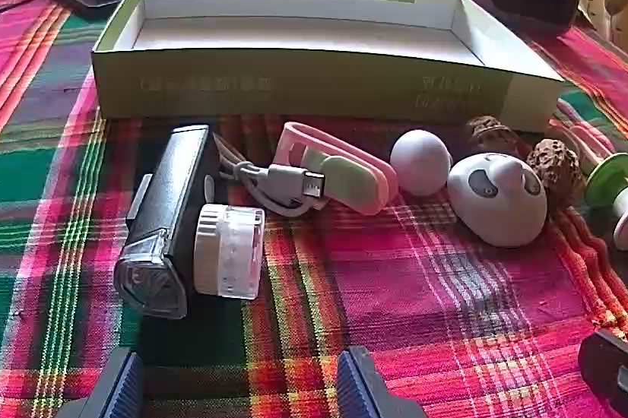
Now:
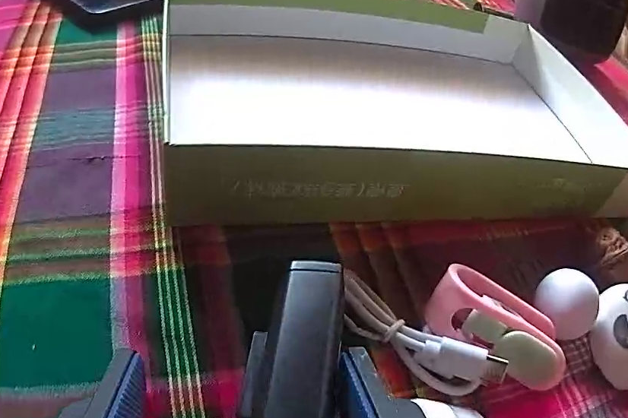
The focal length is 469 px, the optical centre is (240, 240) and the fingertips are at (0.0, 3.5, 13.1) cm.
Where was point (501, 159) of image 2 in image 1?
[381, 58]
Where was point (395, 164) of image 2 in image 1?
[279, 61]
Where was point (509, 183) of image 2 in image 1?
[391, 81]
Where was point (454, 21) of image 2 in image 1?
out of view
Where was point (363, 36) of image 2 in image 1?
[308, 13]
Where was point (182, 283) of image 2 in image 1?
[103, 148]
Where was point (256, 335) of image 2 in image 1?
[146, 175]
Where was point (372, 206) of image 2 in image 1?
[261, 99]
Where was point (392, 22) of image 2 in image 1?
out of view
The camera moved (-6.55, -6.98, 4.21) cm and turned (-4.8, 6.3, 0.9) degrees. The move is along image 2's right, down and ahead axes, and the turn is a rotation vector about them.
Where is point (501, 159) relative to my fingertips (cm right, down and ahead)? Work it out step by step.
In image 1: (381, 58)
Lens distortion: too large to triangulate
Estimated depth ≈ 14.8 cm
Right of the camera ≈ 9.3 cm
Down from the camera ≈ -2.9 cm
From the fingertips = (right, down, depth) − fingertips = (9.3, -2.9, 14.8) − (0.0, 3.5, 13.1) = (9.3, -6.4, 1.7) cm
If I closed now, would that point be between the fingertips? no
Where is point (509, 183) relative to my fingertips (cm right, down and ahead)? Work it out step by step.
In image 1: (391, 81)
Lens distortion: too large to triangulate
Estimated depth ≈ 15.9 cm
Right of the camera ≈ 10.3 cm
Down from the camera ≈ -2.2 cm
From the fingertips = (right, down, depth) − fingertips = (10.3, -2.2, 15.9) − (0.0, 3.5, 13.1) = (10.3, -5.7, 2.8) cm
If I closed now, would that point be between the fingertips? no
